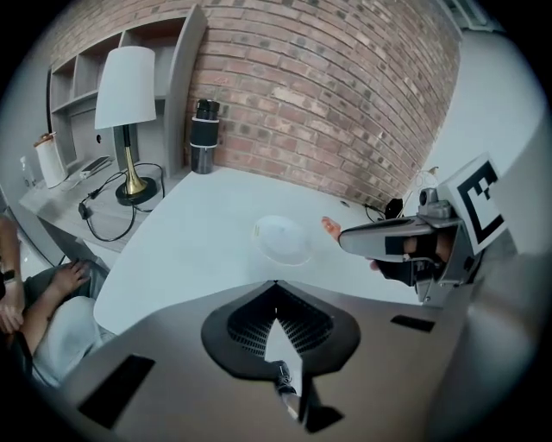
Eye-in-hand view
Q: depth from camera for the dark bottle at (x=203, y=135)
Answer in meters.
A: 0.332 m
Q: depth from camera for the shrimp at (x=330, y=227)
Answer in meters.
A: 0.163 m
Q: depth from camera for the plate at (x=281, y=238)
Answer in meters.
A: 0.301 m
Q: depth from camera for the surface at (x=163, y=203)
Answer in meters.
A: 0.266 m
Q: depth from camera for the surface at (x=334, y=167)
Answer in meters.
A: 0.573 m
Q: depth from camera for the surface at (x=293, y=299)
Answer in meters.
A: 0.076 m
